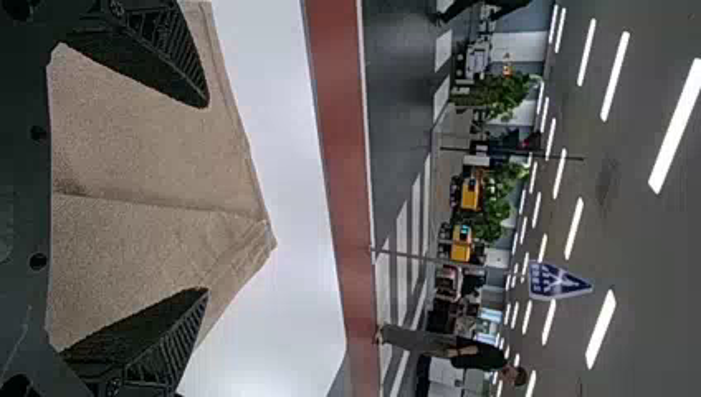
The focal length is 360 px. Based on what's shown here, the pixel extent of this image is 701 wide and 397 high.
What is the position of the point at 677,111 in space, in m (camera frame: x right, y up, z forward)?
(3.022, 0.791, 3.285)

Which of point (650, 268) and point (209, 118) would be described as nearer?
point (209, 118)

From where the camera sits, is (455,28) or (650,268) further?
(455,28)

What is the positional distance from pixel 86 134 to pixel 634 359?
492.8 cm

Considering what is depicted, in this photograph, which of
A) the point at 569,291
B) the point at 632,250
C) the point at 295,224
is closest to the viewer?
the point at 295,224

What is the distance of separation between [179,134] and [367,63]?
2.99 m

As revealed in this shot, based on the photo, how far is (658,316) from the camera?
130.01 inches

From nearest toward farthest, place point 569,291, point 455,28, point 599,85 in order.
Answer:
point 569,291
point 599,85
point 455,28

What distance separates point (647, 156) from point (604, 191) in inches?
52.60

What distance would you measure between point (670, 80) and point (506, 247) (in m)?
8.98

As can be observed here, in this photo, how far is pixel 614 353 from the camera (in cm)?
416.1

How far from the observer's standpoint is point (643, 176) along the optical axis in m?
3.92

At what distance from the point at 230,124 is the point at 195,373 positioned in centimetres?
29.4

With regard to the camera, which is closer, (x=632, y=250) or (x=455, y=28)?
(x=632, y=250)

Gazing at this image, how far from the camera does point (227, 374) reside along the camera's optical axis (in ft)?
1.55

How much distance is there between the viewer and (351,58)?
9.135 ft

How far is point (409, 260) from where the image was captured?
5761 millimetres

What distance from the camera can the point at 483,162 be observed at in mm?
11240

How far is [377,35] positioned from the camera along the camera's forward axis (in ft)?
10.71

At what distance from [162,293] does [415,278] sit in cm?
644.9

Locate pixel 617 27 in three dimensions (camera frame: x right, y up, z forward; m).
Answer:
(4.069, 2.589, 5.404)

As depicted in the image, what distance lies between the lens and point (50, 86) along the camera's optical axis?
0.24 m

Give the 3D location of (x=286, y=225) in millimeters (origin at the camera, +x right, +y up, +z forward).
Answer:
(-101, -46, 568)
